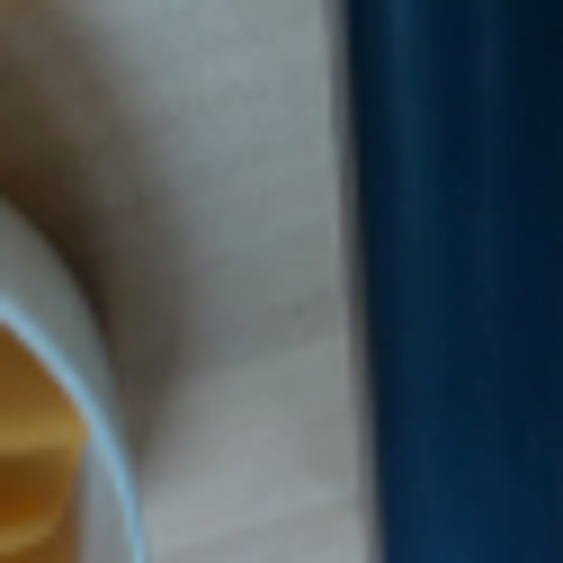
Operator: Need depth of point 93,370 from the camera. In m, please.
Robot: 0.207 m.
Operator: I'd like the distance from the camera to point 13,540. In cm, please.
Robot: 22.3 cm.
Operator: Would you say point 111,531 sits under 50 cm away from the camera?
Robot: Yes.
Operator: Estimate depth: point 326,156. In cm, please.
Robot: 22.7 cm.
